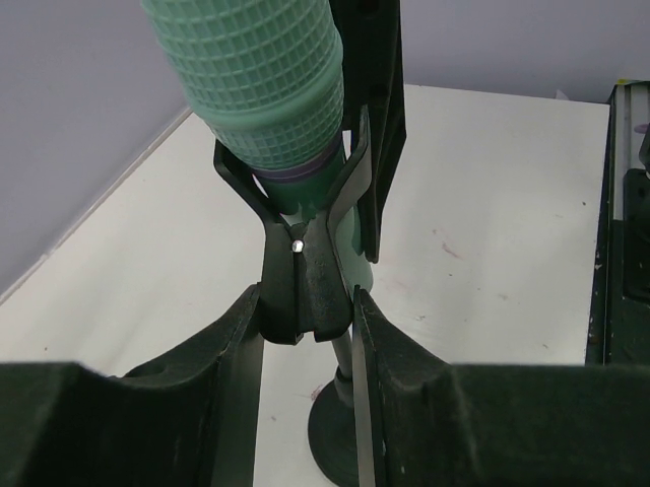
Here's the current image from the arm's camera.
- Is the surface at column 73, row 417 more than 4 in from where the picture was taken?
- no
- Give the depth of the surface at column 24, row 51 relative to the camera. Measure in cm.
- Depth: 52.6 cm.
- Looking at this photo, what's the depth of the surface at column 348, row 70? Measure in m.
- 0.153 m, roughly.
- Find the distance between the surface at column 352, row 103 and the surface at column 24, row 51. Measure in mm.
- The distance is about 588 mm.
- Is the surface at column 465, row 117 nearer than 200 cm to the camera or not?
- yes
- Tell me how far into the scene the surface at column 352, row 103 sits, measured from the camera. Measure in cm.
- 16.3 cm, roughly.
